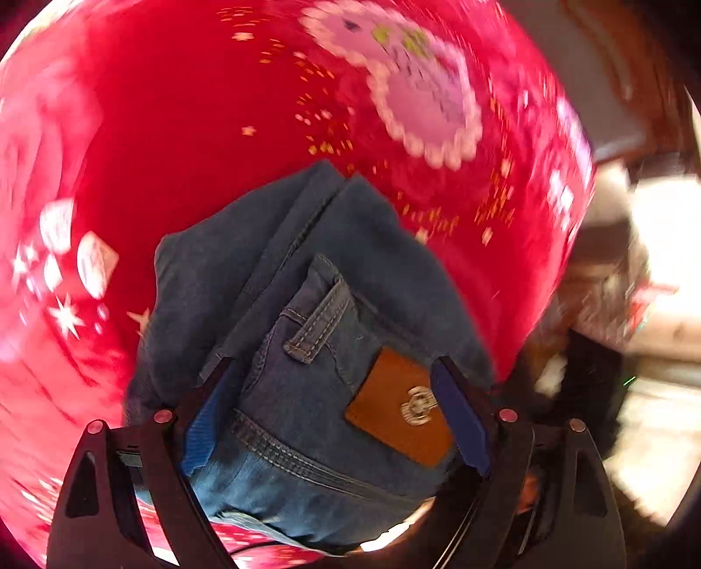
the red bedspread at [184, 114] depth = 5.1 inches.
viewer distance to pixel [194, 142] = 5.3 inches.
depth of pixel [306, 402] = 4.9 inches.
pixel [357, 266] z distance from camera = 6.1 inches.
distance camera to pixel [448, 141] = 8.2 inches.
pixel [297, 443] camera range = 4.5 inches.
